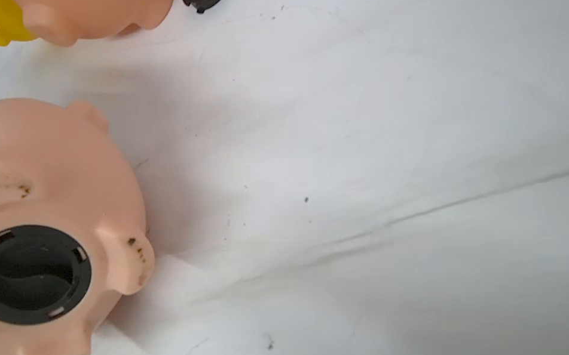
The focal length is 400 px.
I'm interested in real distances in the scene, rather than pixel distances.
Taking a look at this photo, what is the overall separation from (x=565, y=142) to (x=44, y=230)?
0.15 metres

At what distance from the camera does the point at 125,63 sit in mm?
249

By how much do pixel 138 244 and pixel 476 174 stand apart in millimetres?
108

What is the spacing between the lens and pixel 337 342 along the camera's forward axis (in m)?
0.13

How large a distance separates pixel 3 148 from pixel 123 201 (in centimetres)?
4.6

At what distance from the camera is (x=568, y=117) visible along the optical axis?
126 millimetres

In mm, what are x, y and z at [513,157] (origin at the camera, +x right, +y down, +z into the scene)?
(58, -4, 129)

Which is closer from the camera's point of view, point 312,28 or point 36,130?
point 36,130

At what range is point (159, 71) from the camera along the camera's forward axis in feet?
0.74

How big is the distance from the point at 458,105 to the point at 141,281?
0.392 feet

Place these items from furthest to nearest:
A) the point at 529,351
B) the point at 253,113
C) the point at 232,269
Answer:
the point at 253,113 > the point at 232,269 > the point at 529,351

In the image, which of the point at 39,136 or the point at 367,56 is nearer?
the point at 39,136

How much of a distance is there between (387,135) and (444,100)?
1.8cm

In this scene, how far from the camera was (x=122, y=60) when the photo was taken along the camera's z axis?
252mm

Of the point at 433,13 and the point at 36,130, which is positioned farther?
the point at 433,13

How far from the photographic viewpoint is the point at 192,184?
0.606 feet

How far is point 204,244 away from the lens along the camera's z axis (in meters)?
0.17

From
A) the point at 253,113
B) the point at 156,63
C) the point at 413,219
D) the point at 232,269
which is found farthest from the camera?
the point at 156,63

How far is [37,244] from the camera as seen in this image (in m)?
0.12

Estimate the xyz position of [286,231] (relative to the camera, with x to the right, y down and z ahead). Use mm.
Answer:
(-1, 19, 154)

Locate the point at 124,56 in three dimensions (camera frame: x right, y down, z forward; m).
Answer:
(-0.106, -0.075, 0.253)

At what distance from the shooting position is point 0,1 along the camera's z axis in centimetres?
26.6

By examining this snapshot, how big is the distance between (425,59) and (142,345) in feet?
0.50
